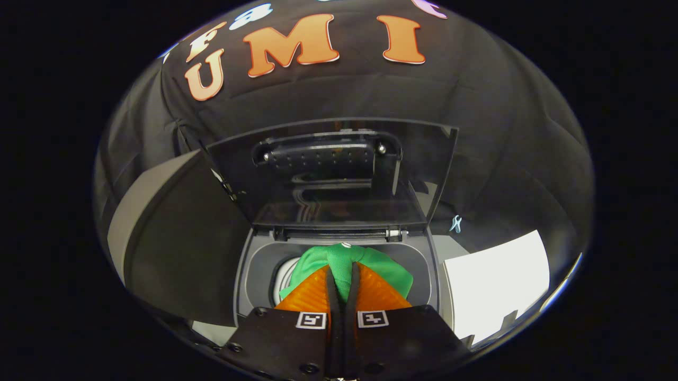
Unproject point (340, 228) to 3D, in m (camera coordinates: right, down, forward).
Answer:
(-0.005, 0.066, 0.316)

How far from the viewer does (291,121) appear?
2.202ft

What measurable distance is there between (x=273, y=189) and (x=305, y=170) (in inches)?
2.97

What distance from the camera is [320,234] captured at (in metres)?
0.33

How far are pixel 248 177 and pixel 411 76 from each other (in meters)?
0.68

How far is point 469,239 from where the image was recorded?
949 millimetres

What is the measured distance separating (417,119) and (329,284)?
0.74 metres

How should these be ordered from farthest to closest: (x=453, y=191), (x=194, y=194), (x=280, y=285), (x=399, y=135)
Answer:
(x=453, y=191) > (x=280, y=285) > (x=194, y=194) > (x=399, y=135)

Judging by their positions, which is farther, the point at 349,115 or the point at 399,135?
the point at 349,115

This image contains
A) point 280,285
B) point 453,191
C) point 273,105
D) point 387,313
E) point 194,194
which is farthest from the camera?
point 453,191

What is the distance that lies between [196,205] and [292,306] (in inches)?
11.00

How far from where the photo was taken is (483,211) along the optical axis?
79.6 centimetres

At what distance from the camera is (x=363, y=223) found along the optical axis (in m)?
0.31

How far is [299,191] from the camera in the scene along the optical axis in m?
0.27

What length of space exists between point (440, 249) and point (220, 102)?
161.3cm

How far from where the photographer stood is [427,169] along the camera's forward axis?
22.2cm

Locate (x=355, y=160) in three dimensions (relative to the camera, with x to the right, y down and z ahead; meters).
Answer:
(0.015, -0.055, 0.219)

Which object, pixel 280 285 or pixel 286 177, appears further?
pixel 280 285

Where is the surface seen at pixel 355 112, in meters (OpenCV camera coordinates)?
(0.046, -0.392, 0.623)

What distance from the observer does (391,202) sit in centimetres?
27.4

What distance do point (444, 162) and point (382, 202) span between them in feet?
0.40

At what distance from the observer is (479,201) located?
0.81m

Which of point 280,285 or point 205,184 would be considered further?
point 280,285
